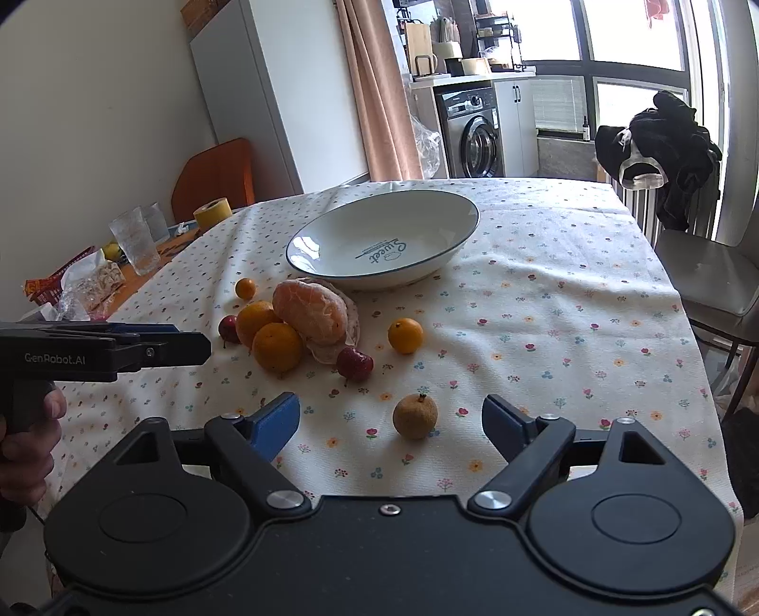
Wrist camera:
1. Is the brown fruit seen at (x=415, y=415) small enough across to fit a 0.01 m opening? Write 1 for yes and 0 for no.
0
2. which one closer to camera, the brown fruit seen at (x=415, y=415) or the yellow tape roll?
the brown fruit
3. Work out how far the brown fruit seen at (x=415, y=415) is from the yellow tape roll seen at (x=217, y=210).
approx. 0.648 m
4. Can you tell how far the white bowl is from the camera?
approx. 0.406 m
